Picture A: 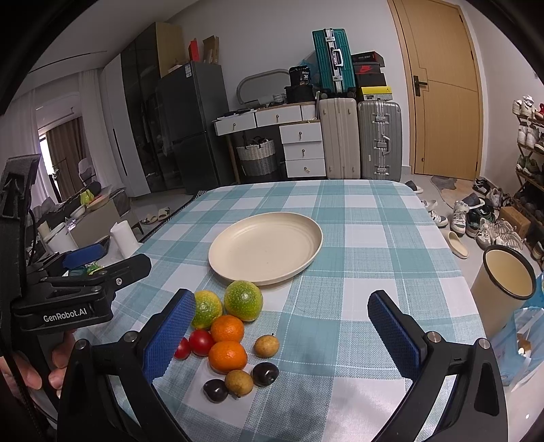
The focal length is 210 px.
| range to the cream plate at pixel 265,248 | 40.5 centimetres |
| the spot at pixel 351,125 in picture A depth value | 152.9 centimetres |
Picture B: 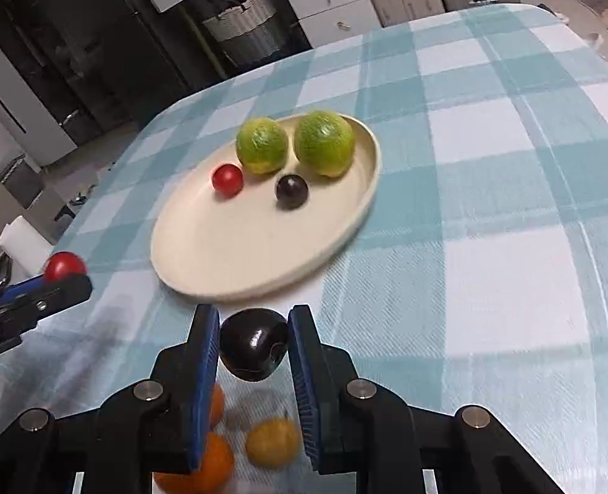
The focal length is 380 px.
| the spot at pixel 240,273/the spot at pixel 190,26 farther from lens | The spot at pixel 190,26 |
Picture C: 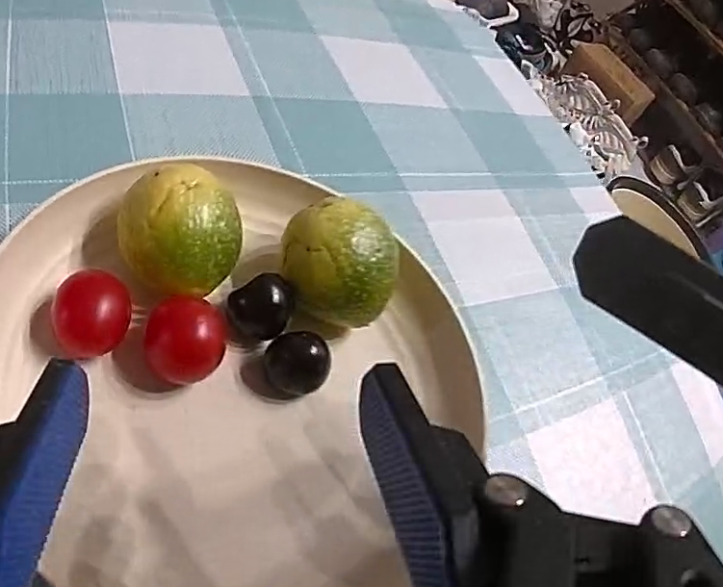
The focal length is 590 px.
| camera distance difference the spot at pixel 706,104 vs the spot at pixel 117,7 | 124.1 centimetres |
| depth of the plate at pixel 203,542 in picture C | 21.3 centimetres |
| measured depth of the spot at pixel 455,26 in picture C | 56.9 centimetres |
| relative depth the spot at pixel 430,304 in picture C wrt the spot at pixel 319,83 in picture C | -11.0 centimetres |
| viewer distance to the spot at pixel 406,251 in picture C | 30.4 centimetres |
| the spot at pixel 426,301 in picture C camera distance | 30.0 centimetres |
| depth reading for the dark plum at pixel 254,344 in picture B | 12.5 centimetres |
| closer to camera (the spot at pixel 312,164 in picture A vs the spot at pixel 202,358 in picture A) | The spot at pixel 202,358 in picture A |
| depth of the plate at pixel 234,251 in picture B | 31.2 centimetres |
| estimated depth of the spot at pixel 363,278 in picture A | 30.5 centimetres |
